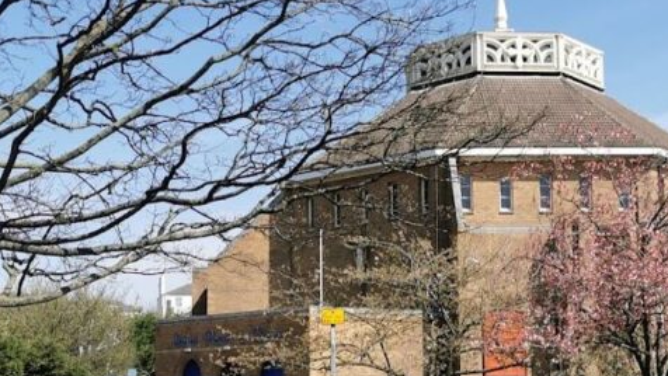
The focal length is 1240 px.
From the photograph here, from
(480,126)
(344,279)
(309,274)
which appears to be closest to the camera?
(480,126)

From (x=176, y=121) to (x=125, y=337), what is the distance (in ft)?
192

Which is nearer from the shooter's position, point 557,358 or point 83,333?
point 557,358

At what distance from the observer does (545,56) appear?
48.6 meters

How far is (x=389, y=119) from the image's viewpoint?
1256cm

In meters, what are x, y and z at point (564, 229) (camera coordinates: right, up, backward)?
(6.24, -1.12, -33.43)

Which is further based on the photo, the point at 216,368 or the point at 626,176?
the point at 216,368

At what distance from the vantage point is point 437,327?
33447 millimetres

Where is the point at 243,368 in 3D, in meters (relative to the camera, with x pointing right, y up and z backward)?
(-2.74, -5.50, -38.70)

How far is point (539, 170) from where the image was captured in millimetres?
37819

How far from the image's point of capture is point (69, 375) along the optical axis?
45439mm

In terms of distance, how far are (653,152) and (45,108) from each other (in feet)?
104

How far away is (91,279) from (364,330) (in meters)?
21.5

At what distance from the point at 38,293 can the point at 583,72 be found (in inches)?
1554

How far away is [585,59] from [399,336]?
21.0 metres

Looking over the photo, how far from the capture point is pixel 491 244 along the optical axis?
40405 mm

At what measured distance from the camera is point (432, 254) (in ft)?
114

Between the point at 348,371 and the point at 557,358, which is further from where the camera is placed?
the point at 348,371

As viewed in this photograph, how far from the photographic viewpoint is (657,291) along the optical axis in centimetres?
2708

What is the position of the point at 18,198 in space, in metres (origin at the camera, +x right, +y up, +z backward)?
(-3.44, -0.11, -13.92)

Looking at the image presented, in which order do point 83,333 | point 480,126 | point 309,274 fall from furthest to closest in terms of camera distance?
1. point 83,333
2. point 309,274
3. point 480,126

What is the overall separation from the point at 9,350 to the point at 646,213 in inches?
919

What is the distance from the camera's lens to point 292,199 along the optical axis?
43.4 feet
